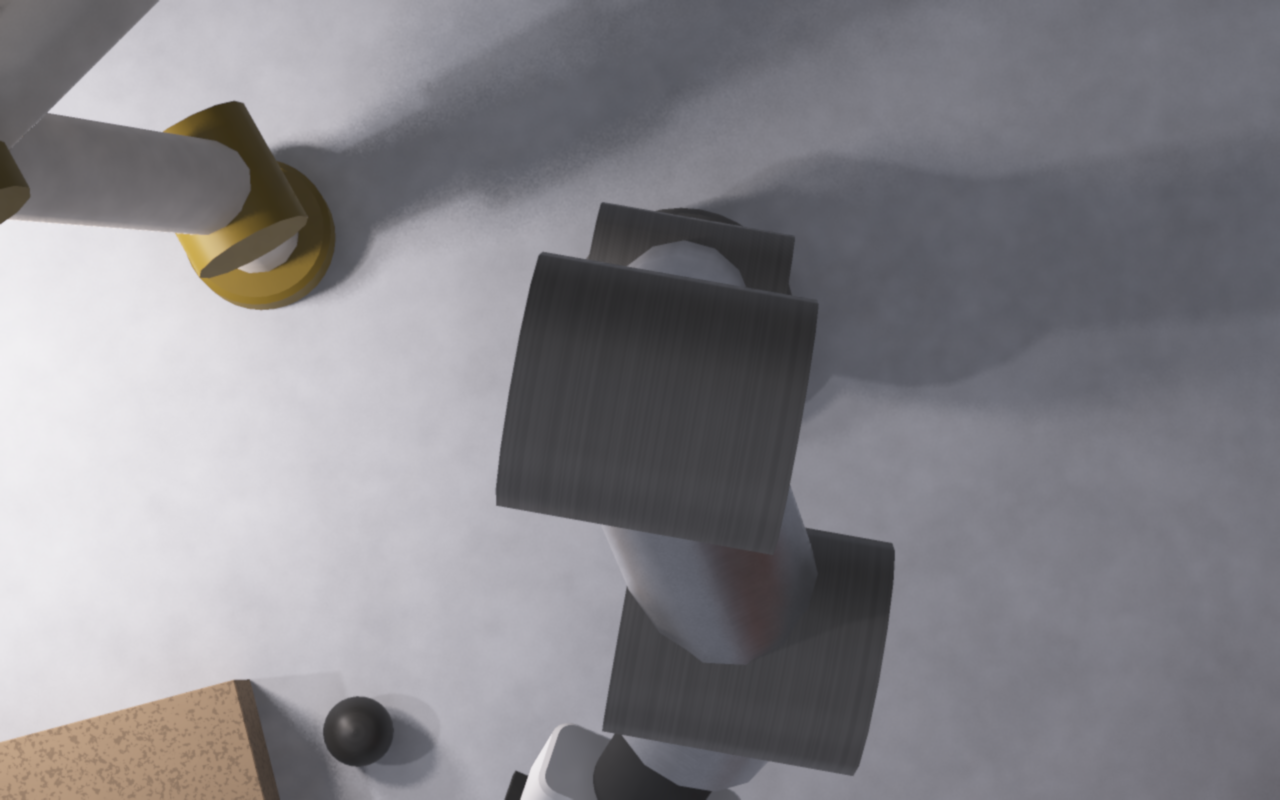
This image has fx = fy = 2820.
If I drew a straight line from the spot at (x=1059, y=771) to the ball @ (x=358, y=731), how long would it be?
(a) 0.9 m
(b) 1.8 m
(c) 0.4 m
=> c
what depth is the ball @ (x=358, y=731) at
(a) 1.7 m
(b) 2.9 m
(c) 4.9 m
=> a
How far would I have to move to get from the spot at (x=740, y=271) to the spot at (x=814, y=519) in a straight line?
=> 0.2 m
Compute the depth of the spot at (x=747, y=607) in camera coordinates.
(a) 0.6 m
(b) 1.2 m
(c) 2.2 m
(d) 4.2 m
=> b
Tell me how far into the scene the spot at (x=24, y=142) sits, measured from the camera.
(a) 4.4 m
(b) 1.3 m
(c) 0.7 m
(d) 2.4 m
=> b
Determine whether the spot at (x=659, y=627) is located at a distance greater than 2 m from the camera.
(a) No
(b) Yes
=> a
